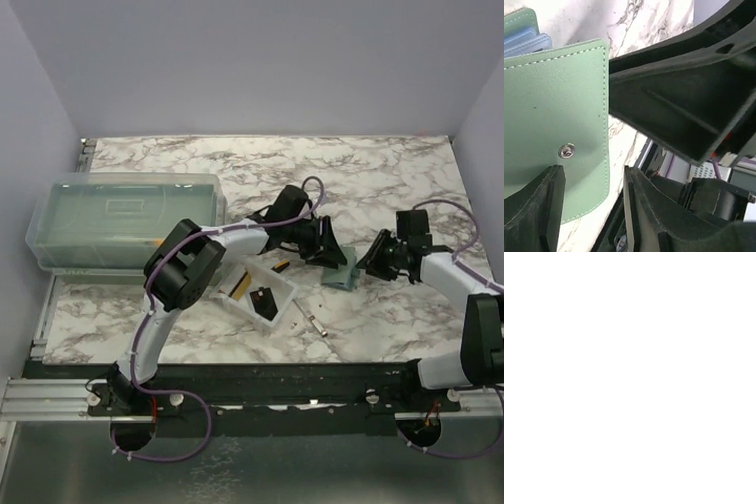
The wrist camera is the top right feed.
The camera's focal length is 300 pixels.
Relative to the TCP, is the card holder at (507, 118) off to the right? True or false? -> false
